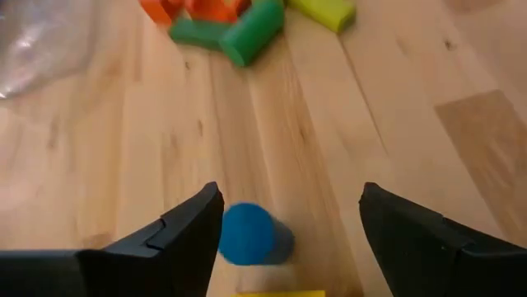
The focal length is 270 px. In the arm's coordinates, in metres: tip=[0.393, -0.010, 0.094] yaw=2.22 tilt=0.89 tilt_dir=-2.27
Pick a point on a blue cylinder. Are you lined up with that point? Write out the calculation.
Blue cylinder: at (257, 240)
Where the gripper would land if lowered straight down: (315, 237)
Gap right in the image ≈ -0.023 m
Gap up in the image ≈ -0.010 m
Image right, in the arm's axes = (cos(yaw), sin(yaw)) = (cos(2.22), sin(2.22)) = (-0.605, 0.797)
Image up, in the arm's axes = (-sin(yaw), cos(yaw)) = (-0.797, -0.605)
Move = gap right × image right + gap up × image up = -0.023 × (-0.605, 0.797) + (-0.010) × (-0.797, -0.605) = (0.022, -0.012) m
New position = tip + move = (0.393, -0.010) + (0.022, -0.012) = (0.415, -0.022) m
Distance to move = √(0.022² + (-0.012)²) = 0.025 m
Lined up (within 0.02 m)? 0.025 ≥ 0.02, so no
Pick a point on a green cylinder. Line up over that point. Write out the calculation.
Green cylinder: at (245, 38)
Where the gripper would land if lowered straight down: (315, 237)
Gap right in the image ≈ -0.039 m
Gap up in the image ≈ 0.162 m
Image right, in the arm's axes = (cos(yaw), sin(yaw)) = (cos(2.22), sin(2.22)) = (-0.605, 0.797)
Image up, in the arm's axes = (-sin(yaw), cos(yaw)) = (-0.797, -0.605)
Move = gap right × image right + gap up × image up = -0.039 × (-0.605, 0.797) + 0.162 × (-0.797, -0.605) = (-0.106, -0.129) m
New position = tip + move = (0.393, -0.010) + (-0.106, -0.129) = (0.287, -0.139) m
Distance to move = √((-0.106)² + (-0.129)²) = 0.167 m
Lined up before moving (within 0.02 m)? 0.167 ≥ 0.02, so no
